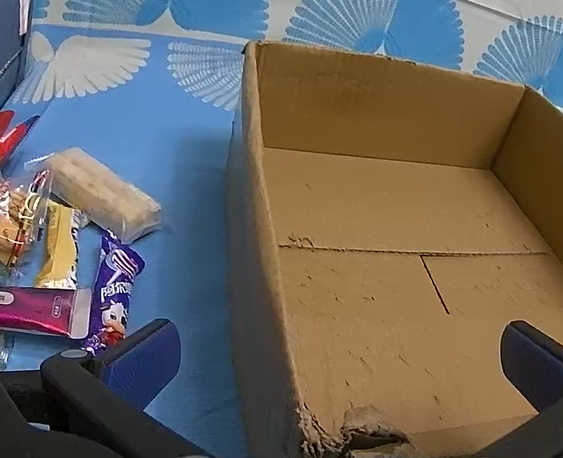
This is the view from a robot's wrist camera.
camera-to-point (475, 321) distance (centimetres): 32.9
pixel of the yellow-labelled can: No yellow-labelled can in this image.
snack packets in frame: Yes.
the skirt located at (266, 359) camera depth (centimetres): Not visible.
